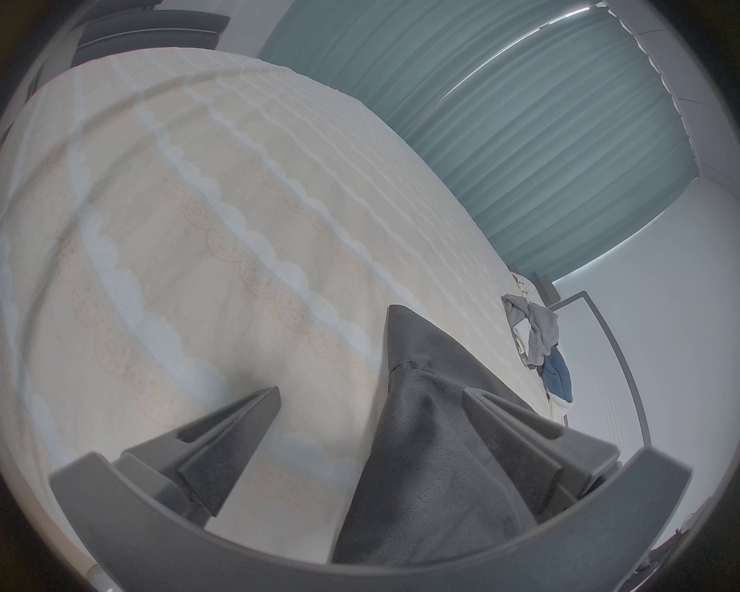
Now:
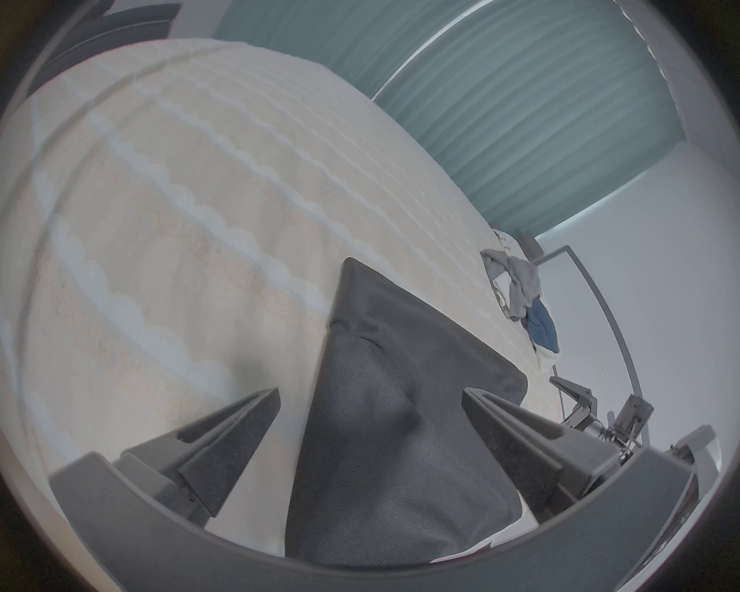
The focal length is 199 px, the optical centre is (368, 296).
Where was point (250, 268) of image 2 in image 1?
[300, 306]
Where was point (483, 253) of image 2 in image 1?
[505, 299]
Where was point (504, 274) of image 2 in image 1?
[524, 321]
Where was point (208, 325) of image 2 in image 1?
[254, 365]
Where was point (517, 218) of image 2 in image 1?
[536, 261]
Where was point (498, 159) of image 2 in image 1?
[519, 203]
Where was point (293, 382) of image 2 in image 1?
[336, 431]
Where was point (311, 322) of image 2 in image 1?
[356, 369]
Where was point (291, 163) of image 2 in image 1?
[339, 198]
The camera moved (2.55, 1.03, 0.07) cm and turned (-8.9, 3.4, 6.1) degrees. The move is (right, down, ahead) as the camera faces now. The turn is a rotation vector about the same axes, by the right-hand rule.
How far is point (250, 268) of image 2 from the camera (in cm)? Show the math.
Match in image 1: (300, 306)
Lens distortion: too large to triangulate
Depth by eye ≈ 11.1 cm
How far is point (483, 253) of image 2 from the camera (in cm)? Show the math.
Match in image 1: (505, 299)
Lens distortion: too large to triangulate
Depth by eye ≈ 54.3 cm
